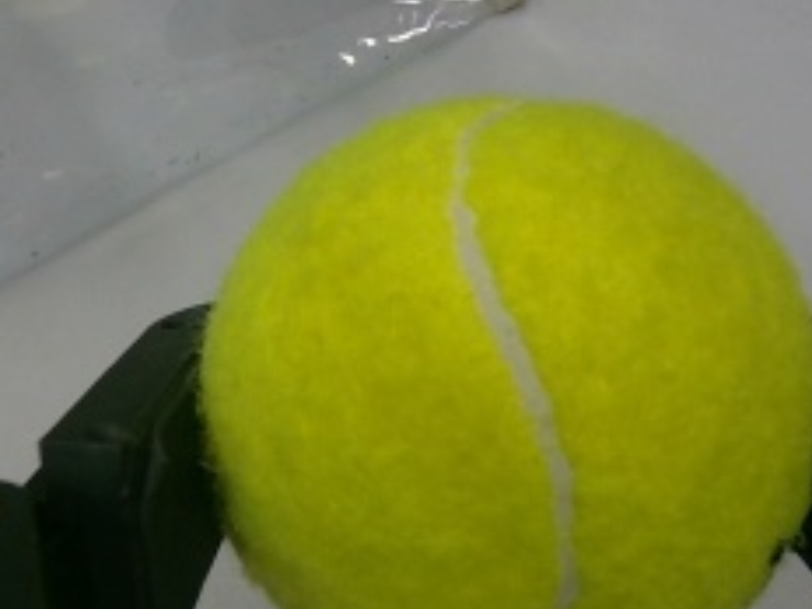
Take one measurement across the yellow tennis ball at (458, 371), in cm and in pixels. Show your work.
Real size ≈ 5.9 cm
Edges: (248, 240), (770, 566)
Size in pixels = √((770 − 248)² + (566 − 240)²) = 615 px
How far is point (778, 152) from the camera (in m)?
0.195
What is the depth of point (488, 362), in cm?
6.2
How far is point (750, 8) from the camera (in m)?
0.214
